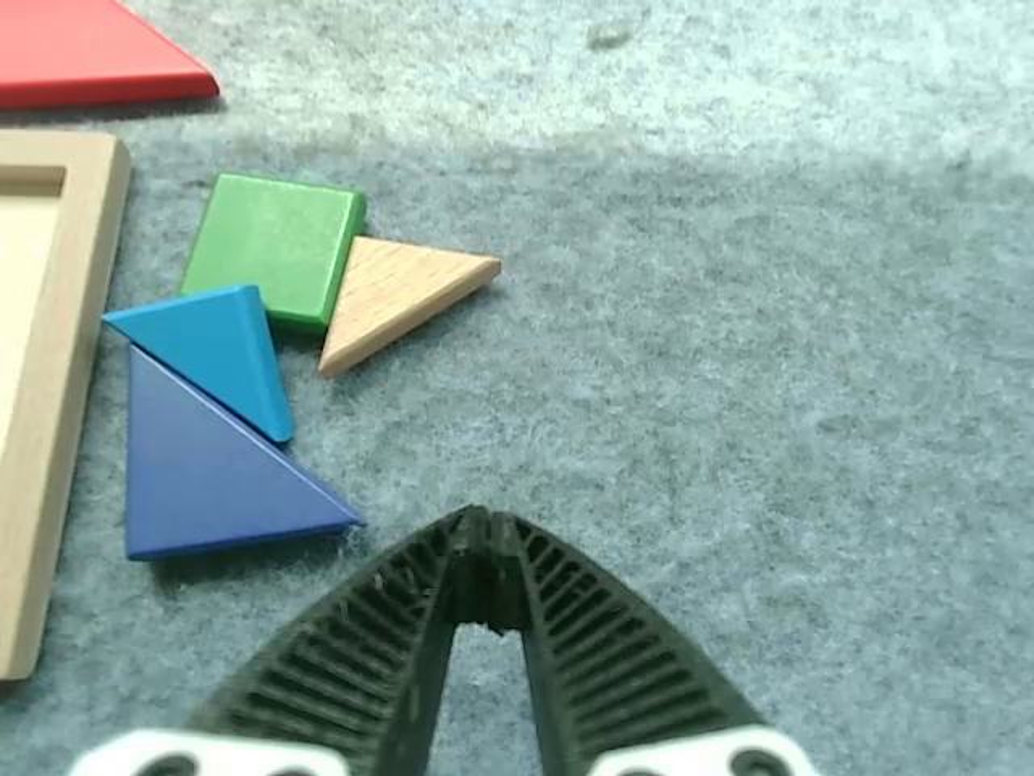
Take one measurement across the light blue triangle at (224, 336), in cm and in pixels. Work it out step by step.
Real span ≈ 2.4 cm
Edge pixels: (192, 383), (258, 289)
Span in the image = √((258 − 192)² + (383 − 289)²) = 115 px
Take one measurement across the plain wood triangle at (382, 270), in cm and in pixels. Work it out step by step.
Real span ≈ 2.5 cm
Edge pixels: (361, 236), (416, 327)
Span in the image = √((416 − 361)² + (327 − 236)²) = 106 px
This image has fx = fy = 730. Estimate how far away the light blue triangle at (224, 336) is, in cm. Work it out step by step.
Depth = focal length × real span / span in the image = 730 × 2.4 / 115 = 15.2 cm
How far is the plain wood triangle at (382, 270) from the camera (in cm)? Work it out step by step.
Depth = focal length × real span / span in the image = 730 × 2.5 / 106 = 17.2 cm
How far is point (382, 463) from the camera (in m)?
0.162
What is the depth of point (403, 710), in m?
0.084
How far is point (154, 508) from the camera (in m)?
0.147
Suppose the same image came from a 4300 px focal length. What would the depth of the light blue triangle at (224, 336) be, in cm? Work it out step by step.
Depth = focal length × real span / span in the image = 4300 × 2.4 / 115 = 89.7 cm
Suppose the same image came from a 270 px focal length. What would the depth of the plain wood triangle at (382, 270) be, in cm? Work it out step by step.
Depth = focal length × real span / span in the image = 270 × 2.5 / 106 = 6.4 cm
